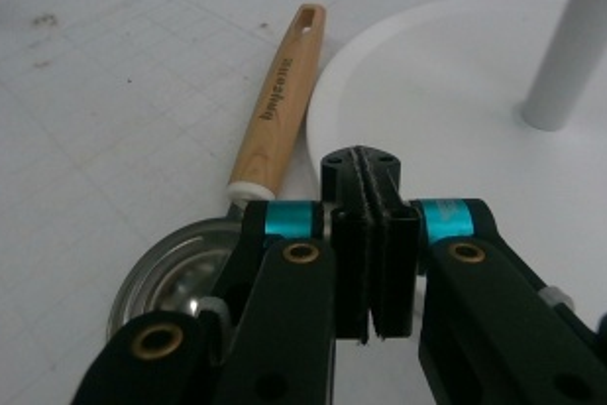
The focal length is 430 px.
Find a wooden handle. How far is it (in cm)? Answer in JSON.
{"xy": [264, 154], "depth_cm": 17.5}
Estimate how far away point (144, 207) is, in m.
0.182
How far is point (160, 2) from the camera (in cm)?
29.9
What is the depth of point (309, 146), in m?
0.183
